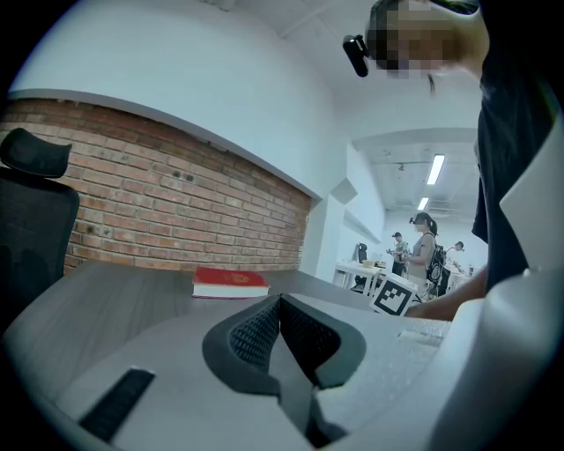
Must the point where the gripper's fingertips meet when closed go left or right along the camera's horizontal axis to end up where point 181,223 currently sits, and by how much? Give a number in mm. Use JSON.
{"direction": "left", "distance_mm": 543}

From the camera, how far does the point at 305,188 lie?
1.11 m

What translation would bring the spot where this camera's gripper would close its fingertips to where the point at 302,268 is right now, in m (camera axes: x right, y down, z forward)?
(0.198, 0.377, 1.189)

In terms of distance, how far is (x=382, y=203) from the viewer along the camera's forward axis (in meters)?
4.12

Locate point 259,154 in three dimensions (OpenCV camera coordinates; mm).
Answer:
(-138, -434, 747)

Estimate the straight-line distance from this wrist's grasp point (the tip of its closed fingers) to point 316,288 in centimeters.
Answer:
67.6

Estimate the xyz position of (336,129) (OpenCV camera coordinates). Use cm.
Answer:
(67.7, -120.9, 139.5)

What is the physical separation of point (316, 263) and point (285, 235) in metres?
0.40

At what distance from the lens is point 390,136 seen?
99.0 centimetres

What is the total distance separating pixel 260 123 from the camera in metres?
0.72

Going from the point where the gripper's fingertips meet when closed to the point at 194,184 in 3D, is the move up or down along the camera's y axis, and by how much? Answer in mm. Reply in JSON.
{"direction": "up", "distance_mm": 281}

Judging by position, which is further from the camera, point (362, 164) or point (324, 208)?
point (362, 164)

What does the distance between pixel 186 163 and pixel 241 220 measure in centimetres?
47.5

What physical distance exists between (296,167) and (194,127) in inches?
28.53

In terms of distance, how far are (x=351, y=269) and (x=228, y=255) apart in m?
1.55

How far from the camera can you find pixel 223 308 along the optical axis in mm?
351

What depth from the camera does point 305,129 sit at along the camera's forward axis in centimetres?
102.0

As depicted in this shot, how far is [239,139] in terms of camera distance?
2.131ft

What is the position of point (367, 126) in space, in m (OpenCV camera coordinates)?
(0.939, -1.105, 1.124)

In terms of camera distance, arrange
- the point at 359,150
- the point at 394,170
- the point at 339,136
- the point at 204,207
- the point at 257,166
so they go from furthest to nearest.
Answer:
the point at 394,170 → the point at 359,150 → the point at 339,136 → the point at 257,166 → the point at 204,207

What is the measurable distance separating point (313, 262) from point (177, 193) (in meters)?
1.19

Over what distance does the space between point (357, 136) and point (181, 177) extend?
1.67 m

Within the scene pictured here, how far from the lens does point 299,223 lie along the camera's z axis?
4.174 ft

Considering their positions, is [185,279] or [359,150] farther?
[359,150]

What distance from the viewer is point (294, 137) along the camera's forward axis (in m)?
0.94

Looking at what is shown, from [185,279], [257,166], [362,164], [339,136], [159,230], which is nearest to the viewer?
[185,279]

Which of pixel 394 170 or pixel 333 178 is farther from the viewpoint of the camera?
pixel 394 170
